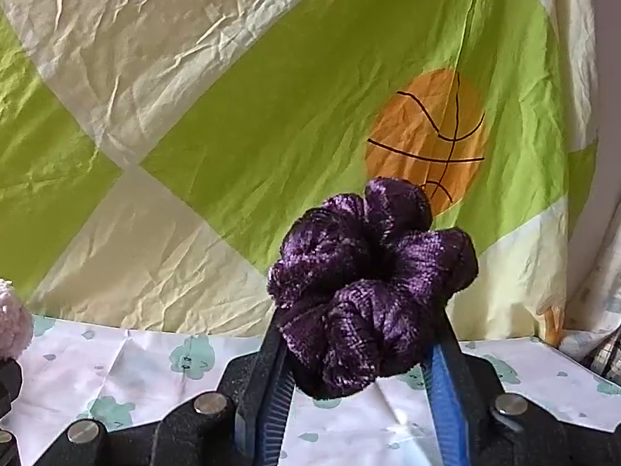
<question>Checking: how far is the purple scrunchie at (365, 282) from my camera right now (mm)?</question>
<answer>106 mm.</answer>
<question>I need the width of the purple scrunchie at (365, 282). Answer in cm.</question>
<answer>5.5 cm.</answer>
